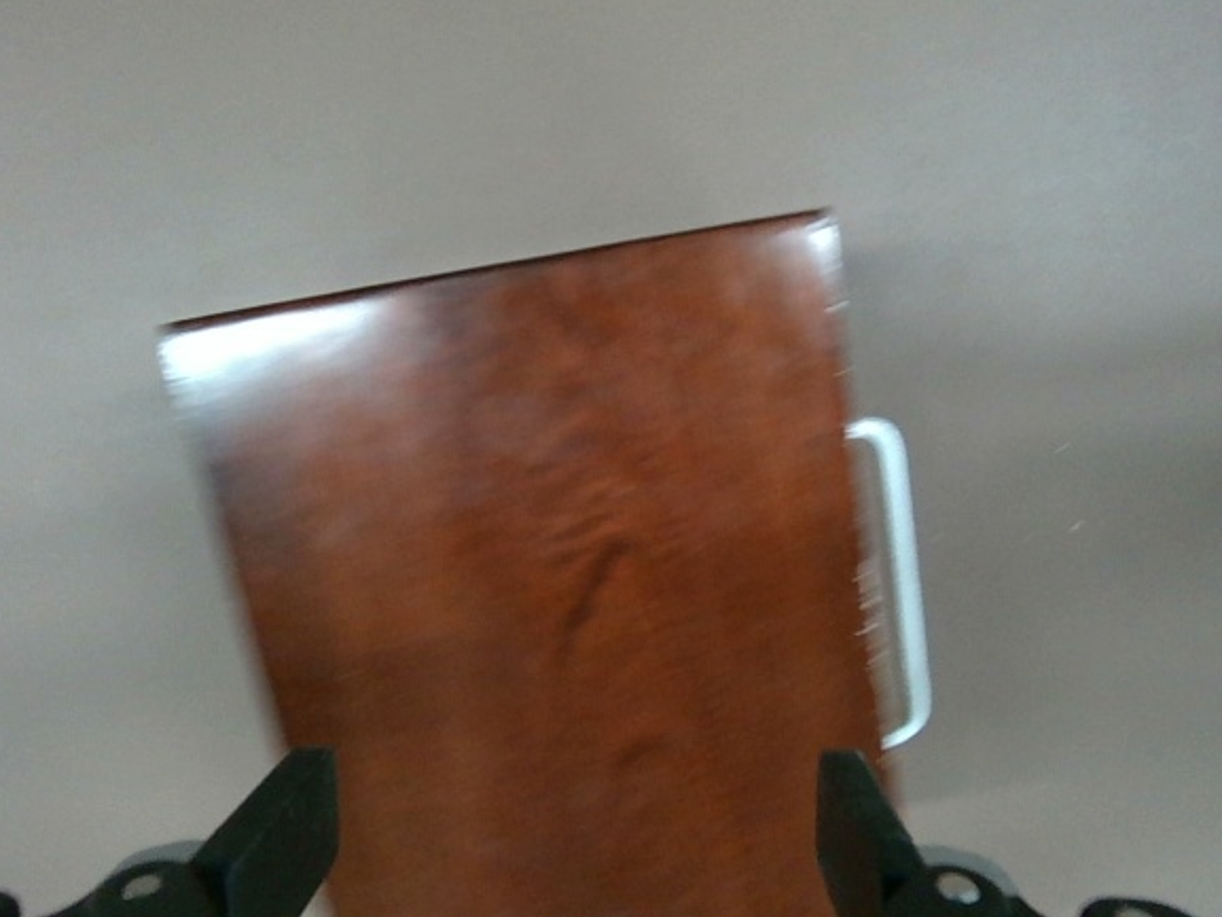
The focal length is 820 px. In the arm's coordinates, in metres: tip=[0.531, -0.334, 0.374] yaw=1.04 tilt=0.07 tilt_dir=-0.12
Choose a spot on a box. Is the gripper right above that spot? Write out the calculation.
Box: at (555, 598)
Going straight down, the gripper lands at: (589, 570)
Error right in the picture ≈ -0.015 m
Error up in the picture ≈ -0.011 m
Picture right, in the arm's axes = (cos(yaw), sin(yaw)) = (cos(1.04), sin(1.04)) = (0.506, 0.862)
Picture up, in the arm's axes = (-sin(yaw), cos(yaw)) = (-0.862, 0.506)
Move = error right × picture right + error up × picture up = -0.015 × (0.506, 0.862) + (-0.011) × (-0.862, 0.506) = (0.002, -0.018) m
New position = tip + move = (0.531, -0.334) + (0.002, -0.018) = (0.533, -0.352) m
Length of the move = √(0.002² + (-0.018)²) = 0.018 m
Lined up (within 0.02 m)? 0.018 < 0.02, so yes
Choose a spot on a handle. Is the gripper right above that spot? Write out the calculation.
Handle: at (899, 581)
Going straight down, the gripper lands at: (589, 570)
Error right in the picture ≈ 0.206 m
Error up in the picture ≈ -0.072 m
Picture right, in the arm's axes = (cos(yaw), sin(yaw)) = (cos(1.04), sin(1.04)) = (0.506, 0.862)
Picture up, in the arm's axes = (-sin(yaw), cos(yaw)) = (-0.862, 0.506)
Move = error right × picture right + error up × picture up = 0.206 × (0.506, 0.862) + (-0.072) × (-0.862, 0.506) = (0.166, 0.141) m
New position = tip + move = (0.531, -0.334) + (0.166, 0.141) = (0.697, -0.193) m
Length of the move = √(0.166² + 0.141²) = 0.218 m
Lined up (within 0.02 m)? 0.218 ≥ 0.02, so no
